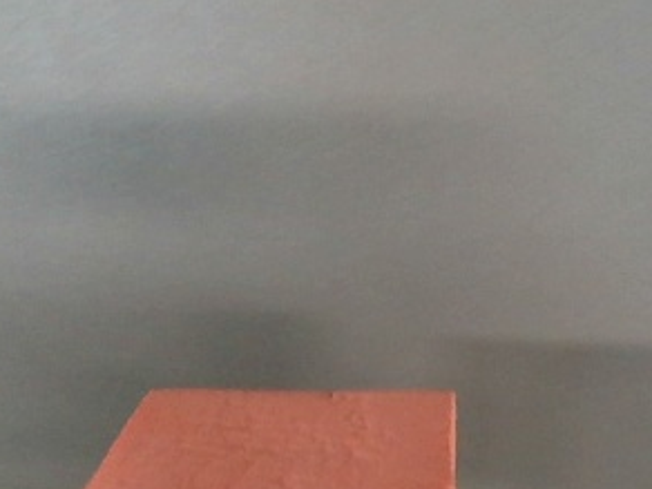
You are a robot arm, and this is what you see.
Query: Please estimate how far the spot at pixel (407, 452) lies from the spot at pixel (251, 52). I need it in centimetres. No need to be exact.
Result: 16
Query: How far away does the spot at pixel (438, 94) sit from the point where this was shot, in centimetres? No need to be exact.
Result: 26
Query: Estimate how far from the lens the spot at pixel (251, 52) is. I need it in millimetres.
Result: 273
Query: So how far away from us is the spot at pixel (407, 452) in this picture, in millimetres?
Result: 150
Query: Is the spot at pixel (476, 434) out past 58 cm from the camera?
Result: Nope.
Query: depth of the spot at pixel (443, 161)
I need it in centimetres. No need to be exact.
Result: 26
